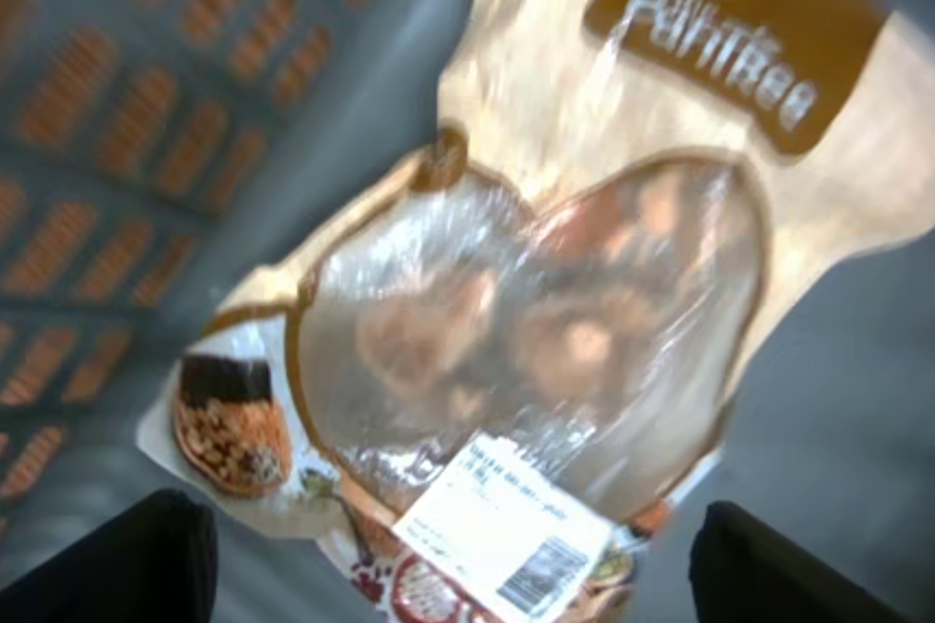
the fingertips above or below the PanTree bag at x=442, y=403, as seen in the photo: below
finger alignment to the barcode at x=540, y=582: right: 2.5 centimeters and down: 8.3 centimeters
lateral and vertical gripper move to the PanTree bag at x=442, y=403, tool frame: left: 0.1 centimeters and down: 4.3 centimeters
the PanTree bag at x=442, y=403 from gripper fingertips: 9.9 centimeters
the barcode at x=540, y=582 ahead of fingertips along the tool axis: 6.4 centimeters
